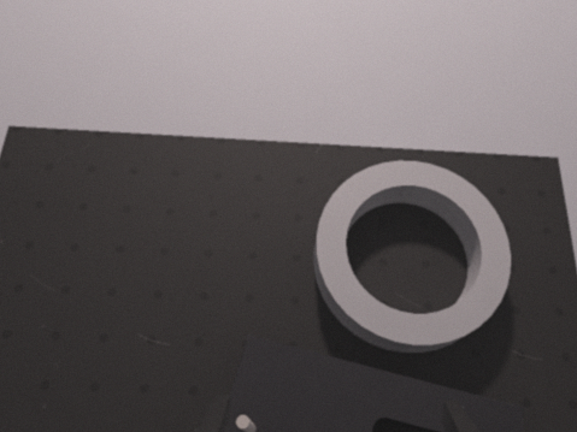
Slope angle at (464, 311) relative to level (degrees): 0 deg
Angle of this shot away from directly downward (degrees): 24 deg
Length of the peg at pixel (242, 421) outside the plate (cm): 7 cm
